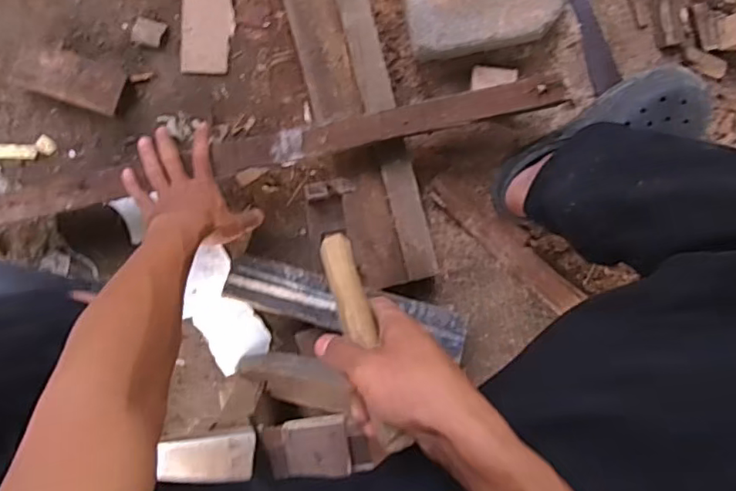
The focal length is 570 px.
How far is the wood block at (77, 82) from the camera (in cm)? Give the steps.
Opposite edges: (15, 62), (123, 93)
Physical size ≈ 14.2 cm
Apparent size = √((123 - 15)² + (93 - 62)²) = 112 px
Distance = focal length · physical size / apparent size = 570 · 14.2 / 112 = 72.3 cm
